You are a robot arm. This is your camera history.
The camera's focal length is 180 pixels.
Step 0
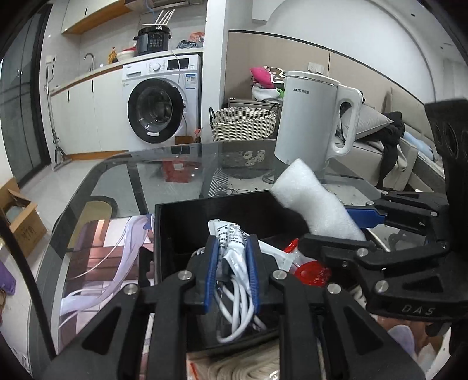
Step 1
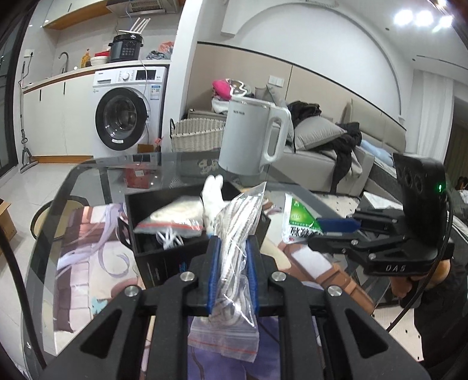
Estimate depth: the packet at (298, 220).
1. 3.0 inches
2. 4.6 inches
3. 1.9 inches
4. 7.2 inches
4
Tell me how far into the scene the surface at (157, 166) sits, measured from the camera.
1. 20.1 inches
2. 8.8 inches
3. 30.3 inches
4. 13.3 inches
1
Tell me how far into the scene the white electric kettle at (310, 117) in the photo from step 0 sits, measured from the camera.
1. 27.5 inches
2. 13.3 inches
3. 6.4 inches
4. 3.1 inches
2
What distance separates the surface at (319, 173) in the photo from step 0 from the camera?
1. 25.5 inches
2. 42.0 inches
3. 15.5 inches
3
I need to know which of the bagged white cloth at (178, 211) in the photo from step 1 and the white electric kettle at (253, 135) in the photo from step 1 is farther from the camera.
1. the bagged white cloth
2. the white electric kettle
2
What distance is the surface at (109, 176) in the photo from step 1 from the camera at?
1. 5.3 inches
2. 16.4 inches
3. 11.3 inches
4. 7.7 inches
2
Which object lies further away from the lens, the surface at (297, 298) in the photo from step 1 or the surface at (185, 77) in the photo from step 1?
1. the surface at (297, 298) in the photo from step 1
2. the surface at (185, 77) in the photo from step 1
2
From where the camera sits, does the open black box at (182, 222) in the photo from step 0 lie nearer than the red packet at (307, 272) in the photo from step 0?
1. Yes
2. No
2
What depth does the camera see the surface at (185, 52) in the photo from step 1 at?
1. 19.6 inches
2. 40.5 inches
2
